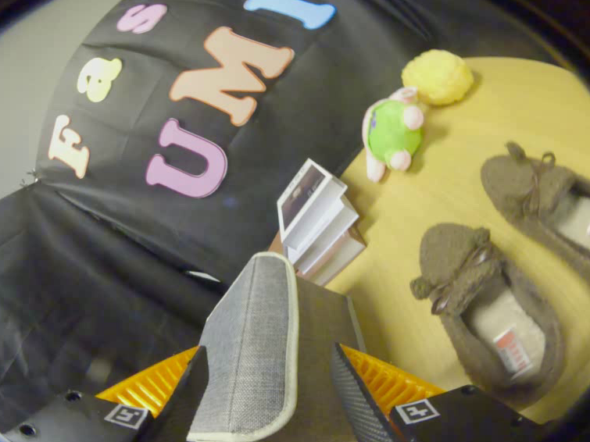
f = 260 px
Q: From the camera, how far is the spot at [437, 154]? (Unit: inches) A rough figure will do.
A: About 16 inches.
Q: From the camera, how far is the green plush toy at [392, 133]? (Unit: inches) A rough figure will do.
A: About 16 inches.
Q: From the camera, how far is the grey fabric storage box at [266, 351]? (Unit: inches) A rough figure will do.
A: About 7 inches.
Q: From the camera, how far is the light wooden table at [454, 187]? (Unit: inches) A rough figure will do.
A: About 13 inches.
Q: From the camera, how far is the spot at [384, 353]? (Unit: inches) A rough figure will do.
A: About 11 inches.
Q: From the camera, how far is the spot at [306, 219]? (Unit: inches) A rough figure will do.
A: About 19 inches.
